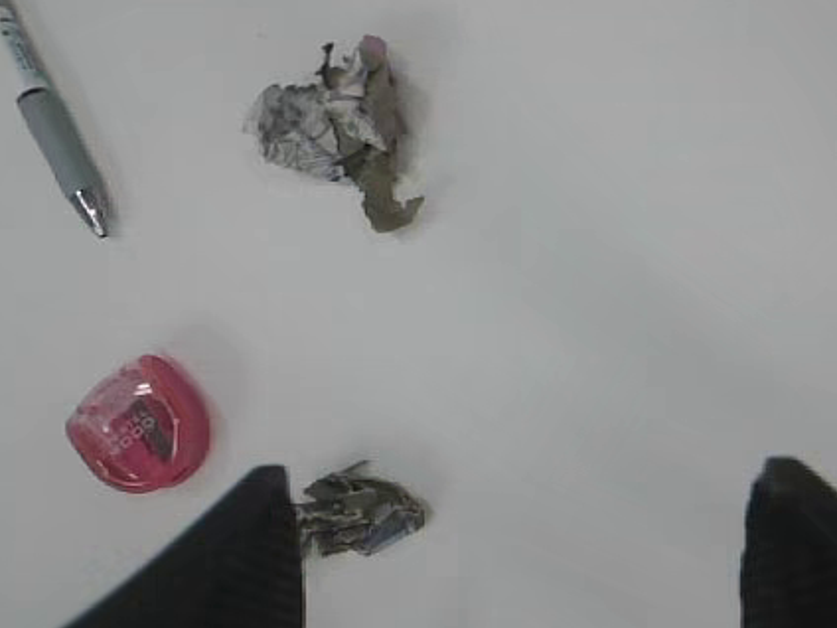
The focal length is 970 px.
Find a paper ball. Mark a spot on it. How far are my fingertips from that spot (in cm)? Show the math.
Where the fingertips would meet: at (516, 490), depth ≈ 12.1 cm
Paper ball: at (358, 512), depth ≈ 29.9 cm
Forward = object depth − fingertip depth = 29.9 − 12.1 = 17.8 cm
Right of the fingertips ≈ -5.0 cm
Down from the fingertips ≈ 4.4 cm
Distance = √(forward² + right² + down²) = √(17.8² + (-5.0)² + 4.4²) = 19.0 cm
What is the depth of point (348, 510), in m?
0.299
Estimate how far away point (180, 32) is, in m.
0.337
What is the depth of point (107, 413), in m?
0.310
